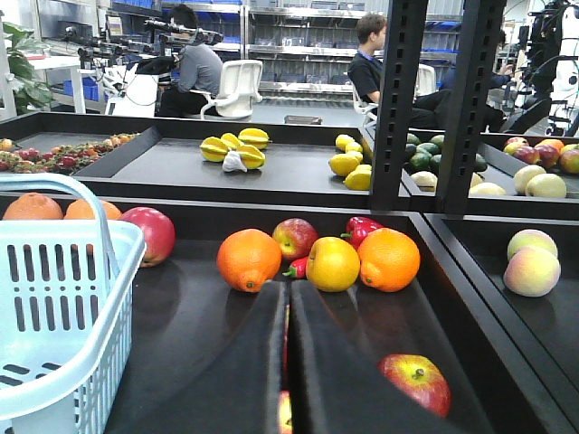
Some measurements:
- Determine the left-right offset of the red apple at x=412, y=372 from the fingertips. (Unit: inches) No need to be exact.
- It comes to 5 in right.
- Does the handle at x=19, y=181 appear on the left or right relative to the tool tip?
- Left, that's it.
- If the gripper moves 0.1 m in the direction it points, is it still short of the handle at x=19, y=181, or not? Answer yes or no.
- yes
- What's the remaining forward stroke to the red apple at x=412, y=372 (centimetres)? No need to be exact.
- It's 23 cm.
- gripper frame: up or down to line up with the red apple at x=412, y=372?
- Shift down.
